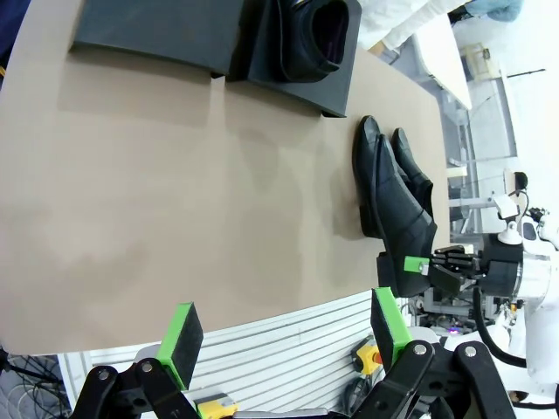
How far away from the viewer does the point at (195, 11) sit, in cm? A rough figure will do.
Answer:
around 35 cm
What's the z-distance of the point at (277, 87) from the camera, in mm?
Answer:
around 453 mm
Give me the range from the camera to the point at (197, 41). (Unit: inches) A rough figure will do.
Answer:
around 14 in
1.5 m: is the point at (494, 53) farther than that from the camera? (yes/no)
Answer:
yes
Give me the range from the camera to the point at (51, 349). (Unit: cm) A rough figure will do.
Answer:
around 29 cm
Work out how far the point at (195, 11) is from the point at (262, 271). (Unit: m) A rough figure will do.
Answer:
around 0.40 m
